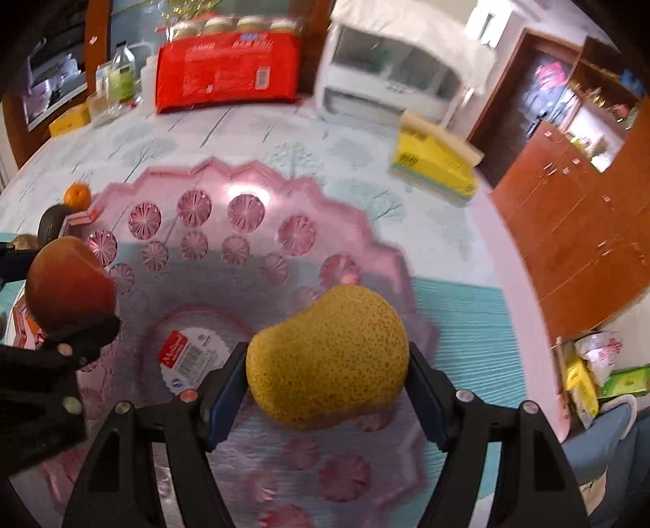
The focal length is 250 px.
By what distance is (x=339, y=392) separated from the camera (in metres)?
0.082

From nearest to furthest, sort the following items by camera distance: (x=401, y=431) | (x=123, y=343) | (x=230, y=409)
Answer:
(x=230, y=409) → (x=401, y=431) → (x=123, y=343)

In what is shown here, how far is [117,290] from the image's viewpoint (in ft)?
0.458

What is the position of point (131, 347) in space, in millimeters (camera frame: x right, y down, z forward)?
(-143, 50, 136)

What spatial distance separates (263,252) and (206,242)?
4.8cm

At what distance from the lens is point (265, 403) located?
85 millimetres

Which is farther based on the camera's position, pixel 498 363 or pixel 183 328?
pixel 498 363

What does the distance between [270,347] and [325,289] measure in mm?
79

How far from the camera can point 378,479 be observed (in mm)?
88

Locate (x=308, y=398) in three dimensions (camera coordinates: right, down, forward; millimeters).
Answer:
(-6, 42, 82)

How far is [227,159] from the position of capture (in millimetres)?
273

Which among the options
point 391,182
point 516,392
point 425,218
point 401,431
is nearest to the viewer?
point 401,431

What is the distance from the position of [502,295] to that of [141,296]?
0.378 metres

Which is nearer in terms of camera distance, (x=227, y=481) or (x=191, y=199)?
(x=227, y=481)

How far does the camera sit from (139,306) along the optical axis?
0.151m

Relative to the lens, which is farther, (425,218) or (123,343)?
(425,218)

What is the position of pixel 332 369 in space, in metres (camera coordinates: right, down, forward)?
(0.002, 0.031, 0.083)

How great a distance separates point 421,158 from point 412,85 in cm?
17.7

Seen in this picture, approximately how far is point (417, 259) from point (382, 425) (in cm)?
18.0

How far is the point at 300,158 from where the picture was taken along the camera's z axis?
0.302 m

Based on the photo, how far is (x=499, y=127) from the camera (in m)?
1.936

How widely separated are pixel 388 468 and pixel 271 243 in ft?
0.528

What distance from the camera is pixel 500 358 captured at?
0.205 m
